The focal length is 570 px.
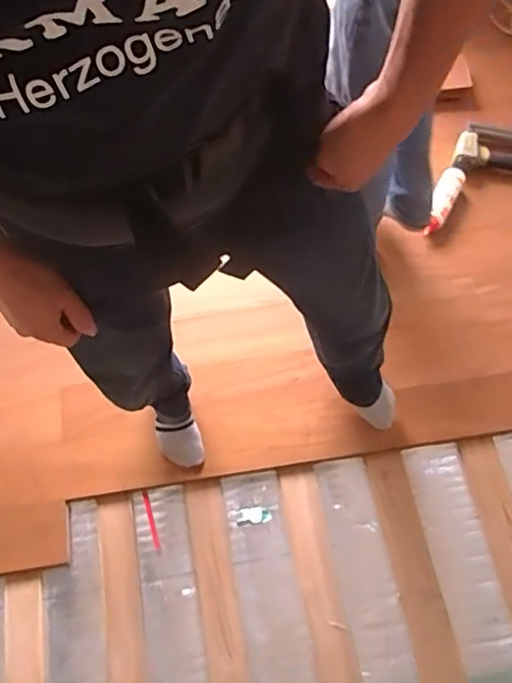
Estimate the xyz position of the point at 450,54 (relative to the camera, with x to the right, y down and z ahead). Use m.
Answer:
(0.145, -0.216, 0.440)

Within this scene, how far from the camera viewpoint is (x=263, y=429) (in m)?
1.400

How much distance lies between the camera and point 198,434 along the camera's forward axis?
1.346 m

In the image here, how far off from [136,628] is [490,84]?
1843 millimetres

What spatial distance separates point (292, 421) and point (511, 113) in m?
1.199

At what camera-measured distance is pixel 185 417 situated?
132.4 cm

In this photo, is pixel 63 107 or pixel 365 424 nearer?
pixel 63 107

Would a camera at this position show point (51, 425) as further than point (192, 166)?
Yes

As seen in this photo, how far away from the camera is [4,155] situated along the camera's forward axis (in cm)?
32.8

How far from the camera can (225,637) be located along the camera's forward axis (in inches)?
47.59

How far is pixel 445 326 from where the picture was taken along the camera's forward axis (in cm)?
150.3

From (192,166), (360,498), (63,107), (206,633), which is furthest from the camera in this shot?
(360,498)

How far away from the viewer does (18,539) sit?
1276 mm

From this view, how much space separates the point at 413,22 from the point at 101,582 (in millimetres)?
1209

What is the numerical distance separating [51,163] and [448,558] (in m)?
1.254

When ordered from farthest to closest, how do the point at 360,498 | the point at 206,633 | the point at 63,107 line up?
the point at 360,498, the point at 206,633, the point at 63,107

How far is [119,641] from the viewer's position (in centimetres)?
119.8

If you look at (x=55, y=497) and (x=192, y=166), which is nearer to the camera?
(x=192, y=166)

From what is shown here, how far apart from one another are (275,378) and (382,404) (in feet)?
0.906

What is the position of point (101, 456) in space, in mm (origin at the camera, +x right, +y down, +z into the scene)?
(-376, 280, 1354)

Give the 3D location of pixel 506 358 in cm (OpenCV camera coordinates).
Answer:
(62.7, 4.5, 146.8)

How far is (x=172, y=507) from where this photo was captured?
4.339ft

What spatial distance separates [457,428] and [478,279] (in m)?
0.422
